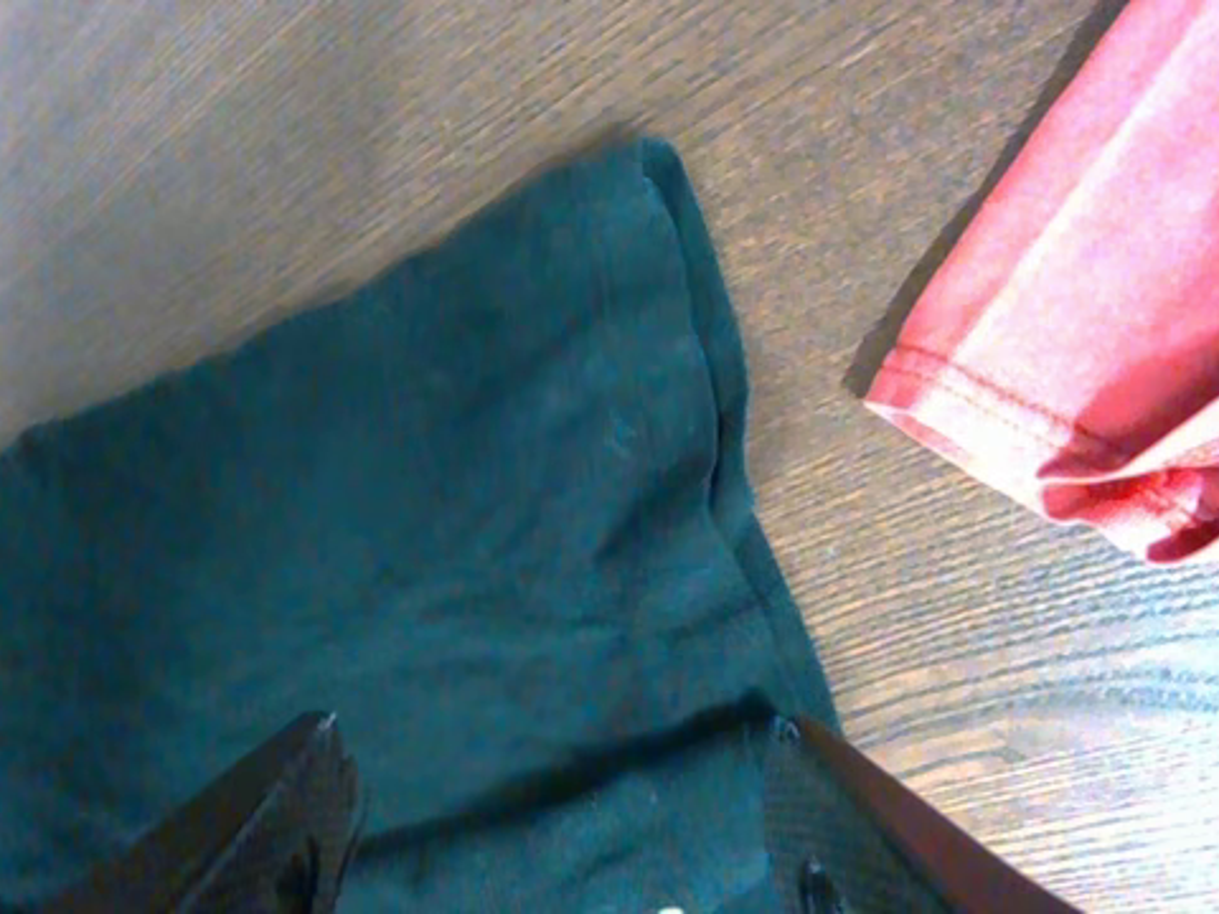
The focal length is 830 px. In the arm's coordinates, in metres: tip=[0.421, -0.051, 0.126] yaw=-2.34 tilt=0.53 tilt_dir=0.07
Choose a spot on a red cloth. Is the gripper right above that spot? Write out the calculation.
Red cloth: at (1128, 366)
Going straight down, the gripper lands at: (758, 553)
Offset right in the image: about 0.079 m
Offset up in the image: about 0.048 m
Image right, in the arm's axes = (cos(yaw), sin(yaw)) = (cos(-2.34), sin(-2.34)) = (-0.696, -0.718)
Image up, in the arm's axes = (-sin(yaw), cos(yaw)) = (0.718, -0.696)
Move = offset right * image right + offset up * image up = 0.079 * (-0.696, -0.718) + 0.048 * (0.718, -0.696) = (-0.021, -0.090) m
Goal = tip + move = (0.421, -0.051) + (-0.021, -0.090) = (0.400, -0.141) m
Distance to move = sqrt((-0.021)^2 + (-0.090)^2) = 0.092 m
Lined up (within 0.02 m)? 0.092 >= 0.02, so no
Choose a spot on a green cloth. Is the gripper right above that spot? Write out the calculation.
Green cloth: at (399, 524)
Going straight down, the gripper lands at: (758, 553)
Offset right in the image: about -0.111 m
Offset up in the image: about 0.000 m
Image right, in the arm's axes = (cos(yaw), sin(yaw)) = (cos(-2.34), sin(-2.34)) = (-0.696, -0.718)
Image up, in the arm's axes = (-sin(yaw), cos(yaw)) = (0.718, -0.696)
Move = offset right * image right + offset up * image up = -0.111 * (-0.696, -0.718) + 0.000 * (0.718, -0.696) = (0.077, 0.080) m
Goal = tip + move = (0.421, -0.051) + (0.077, 0.080) = (0.498, 0.029) m
Distance to move = sqrt(0.077^2 + 0.080^2) = 0.111 m
Lined up (within 0.02 m)? 0.111 >= 0.02, so no
